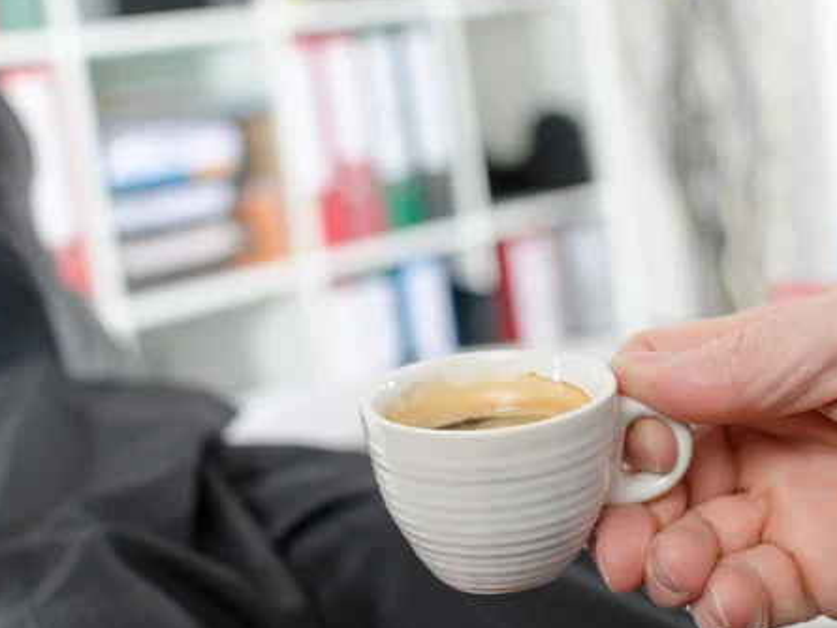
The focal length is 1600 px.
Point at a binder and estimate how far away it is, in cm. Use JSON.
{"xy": [49, 172], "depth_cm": 214.7}
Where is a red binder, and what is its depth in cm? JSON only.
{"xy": [328, 132], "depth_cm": 239.9}
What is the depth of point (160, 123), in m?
2.243
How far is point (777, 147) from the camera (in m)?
2.630
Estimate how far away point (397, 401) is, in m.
1.241
